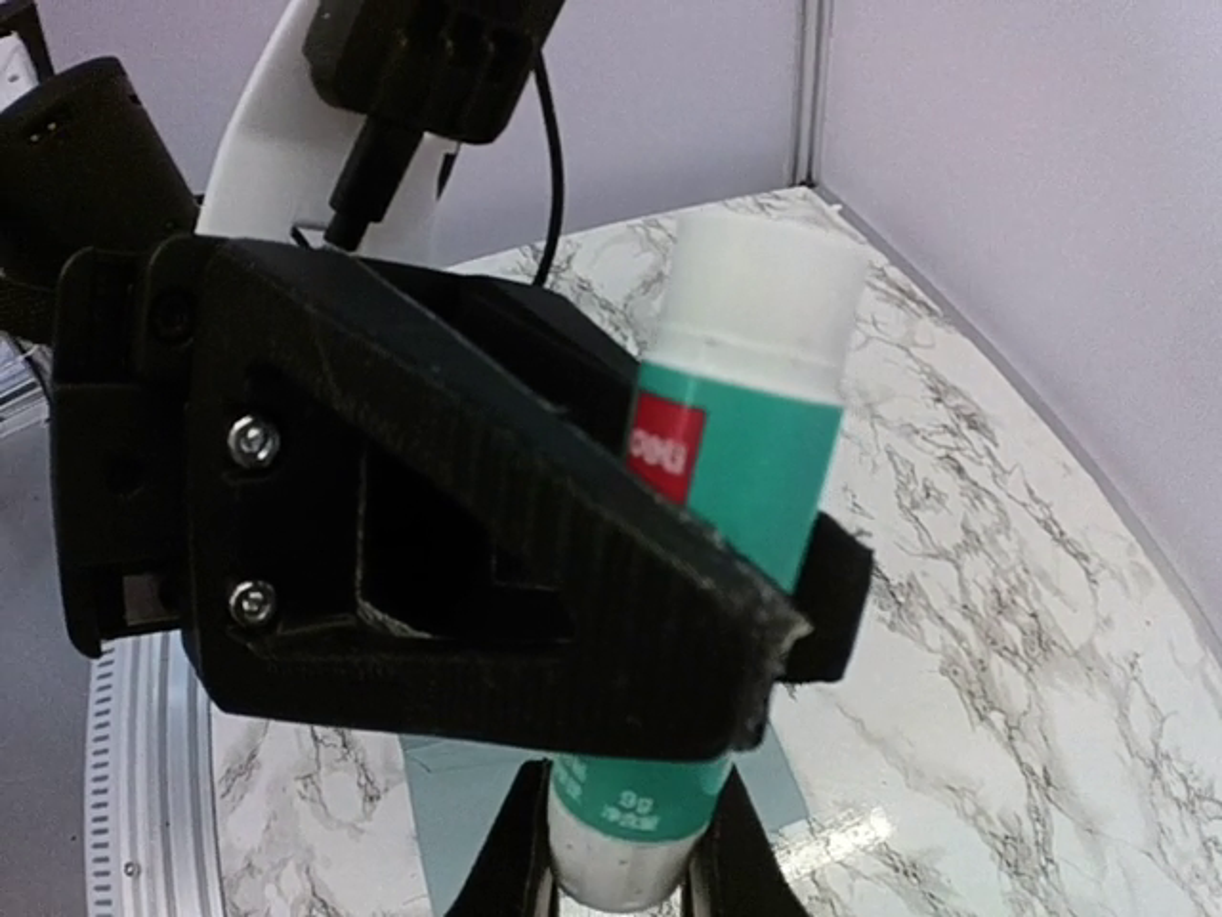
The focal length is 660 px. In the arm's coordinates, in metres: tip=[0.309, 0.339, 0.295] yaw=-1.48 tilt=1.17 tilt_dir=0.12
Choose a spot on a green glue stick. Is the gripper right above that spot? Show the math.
Green glue stick: pixel (736, 415)
Going straight down, the gripper lands at: (602, 787)
Offset right in the image ≈ 0.015 m
Offset up in the image ≈ 0.014 m
Image right, in the arm's axes = (cos(yaw), sin(yaw)) = (cos(-1.48), sin(-1.48)) = (0.091, -0.996)
Image up, in the arm's axes = (-sin(yaw), cos(yaw)) = (0.996, 0.091)
Move = offset right * image right + offset up * image up = 0.015 * (0.091, -0.996) + 0.014 * (0.996, 0.091) = (0.015, -0.014) m
New position = tip + move = (0.309, 0.339) + (0.015, -0.014) = (0.324, 0.325) m
Distance to move = sqrt(0.015^2 + (-0.014)^2) = 0.021 m
Lined up (within 0.02 m)? 0.021 >= 0.02, so no
